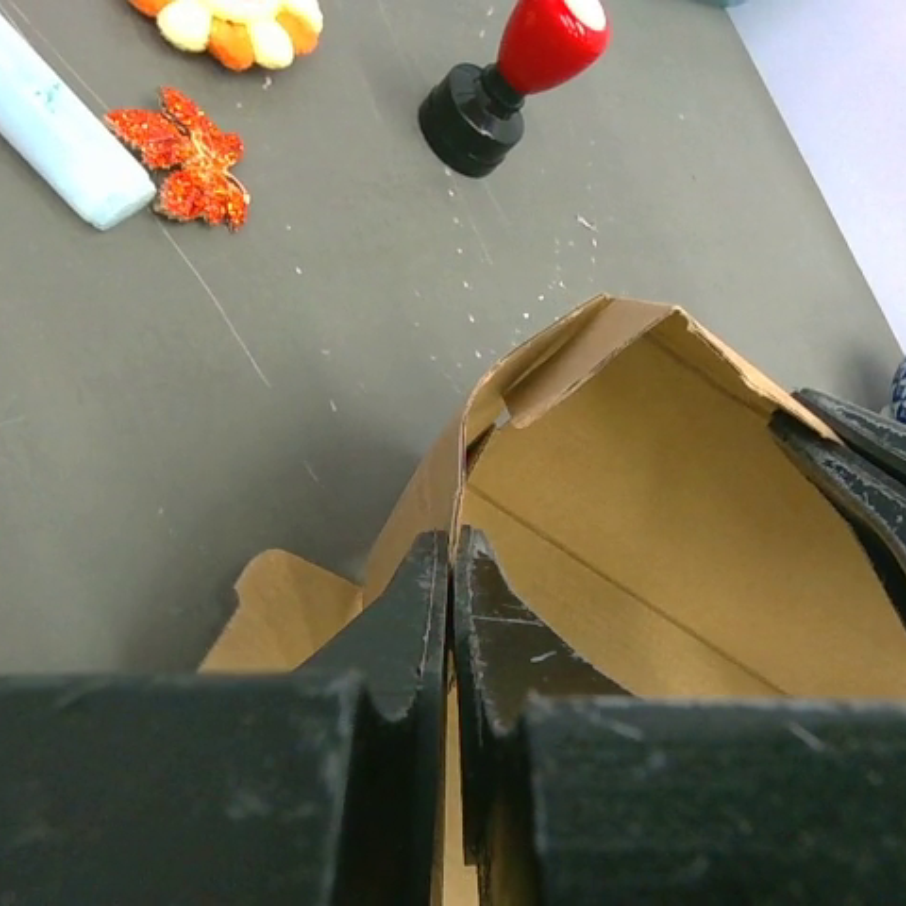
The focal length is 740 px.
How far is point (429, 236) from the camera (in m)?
0.28
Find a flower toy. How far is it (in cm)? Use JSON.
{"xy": [244, 33], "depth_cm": 24.3}
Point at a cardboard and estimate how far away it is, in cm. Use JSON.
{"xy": [642, 510], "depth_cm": 21.7}
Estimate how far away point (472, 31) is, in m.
0.35
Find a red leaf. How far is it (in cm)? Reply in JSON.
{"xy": [178, 140], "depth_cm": 21.9}
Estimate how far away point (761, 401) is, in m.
0.17
